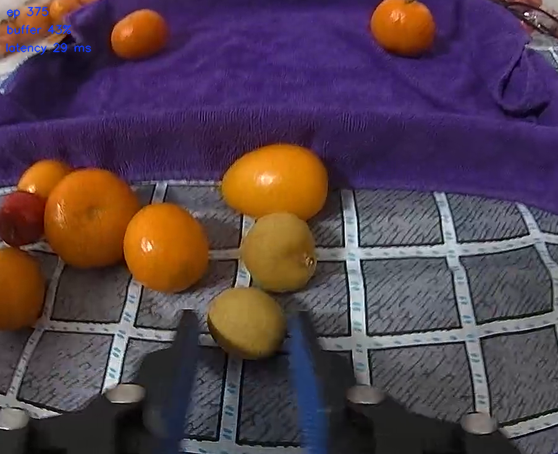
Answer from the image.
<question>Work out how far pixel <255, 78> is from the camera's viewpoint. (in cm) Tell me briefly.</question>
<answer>Looks like 21.9 centimeters.</answer>
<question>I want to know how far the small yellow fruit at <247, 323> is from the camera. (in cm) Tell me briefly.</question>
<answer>I'd say 11.3 centimeters.</answer>
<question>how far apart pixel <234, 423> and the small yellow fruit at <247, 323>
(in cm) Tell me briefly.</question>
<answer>roughly 3.4 centimeters</answer>
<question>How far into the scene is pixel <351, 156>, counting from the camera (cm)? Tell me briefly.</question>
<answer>Roughly 15.4 centimeters.</answer>
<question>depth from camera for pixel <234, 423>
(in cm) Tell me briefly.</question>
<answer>11.0 centimeters, roughly.</answer>
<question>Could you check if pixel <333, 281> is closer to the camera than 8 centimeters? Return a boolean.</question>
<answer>False</answer>
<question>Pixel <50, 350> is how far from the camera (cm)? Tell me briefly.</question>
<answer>I'd say 12.3 centimeters.</answer>
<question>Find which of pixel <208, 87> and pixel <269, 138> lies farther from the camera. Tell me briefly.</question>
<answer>Pixel <208, 87>.</answer>
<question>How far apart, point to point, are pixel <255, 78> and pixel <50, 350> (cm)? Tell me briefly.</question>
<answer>The distance is about 18.4 centimeters.</answer>
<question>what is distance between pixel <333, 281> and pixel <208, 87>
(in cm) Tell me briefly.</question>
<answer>Just about 14.4 centimeters.</answer>
